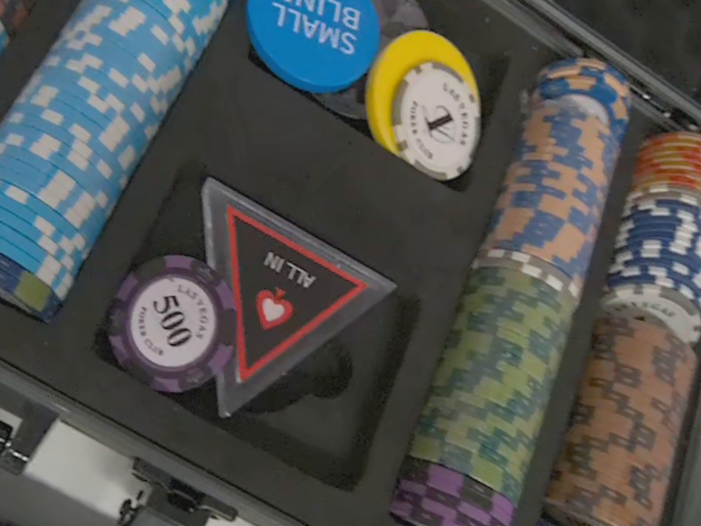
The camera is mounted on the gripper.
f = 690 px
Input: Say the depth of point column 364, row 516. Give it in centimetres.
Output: 22.5 cm
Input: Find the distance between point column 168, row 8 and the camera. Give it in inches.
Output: 8.4 in
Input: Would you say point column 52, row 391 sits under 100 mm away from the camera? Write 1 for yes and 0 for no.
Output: 0
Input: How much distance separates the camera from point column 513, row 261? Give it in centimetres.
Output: 26.0 cm
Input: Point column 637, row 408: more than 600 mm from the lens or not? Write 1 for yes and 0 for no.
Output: 0
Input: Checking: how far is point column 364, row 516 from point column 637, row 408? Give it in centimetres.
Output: 10.5 cm
